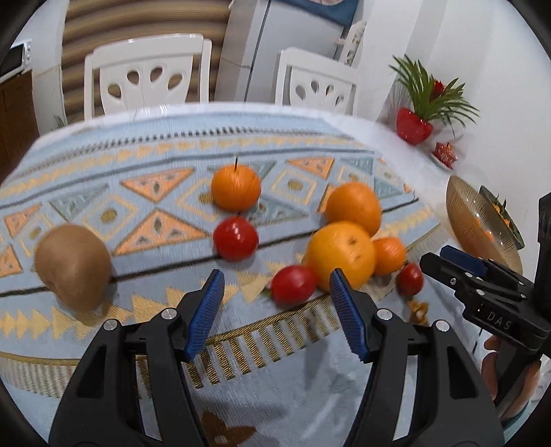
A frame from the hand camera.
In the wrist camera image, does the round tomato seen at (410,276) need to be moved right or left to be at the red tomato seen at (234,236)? left
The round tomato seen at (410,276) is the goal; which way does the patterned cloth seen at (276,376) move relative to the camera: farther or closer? farther
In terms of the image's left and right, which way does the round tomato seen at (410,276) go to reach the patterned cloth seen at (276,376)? left
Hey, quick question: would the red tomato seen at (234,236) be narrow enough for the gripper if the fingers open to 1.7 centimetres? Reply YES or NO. NO
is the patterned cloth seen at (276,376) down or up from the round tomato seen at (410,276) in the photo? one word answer down
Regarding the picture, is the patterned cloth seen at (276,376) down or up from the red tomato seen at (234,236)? down
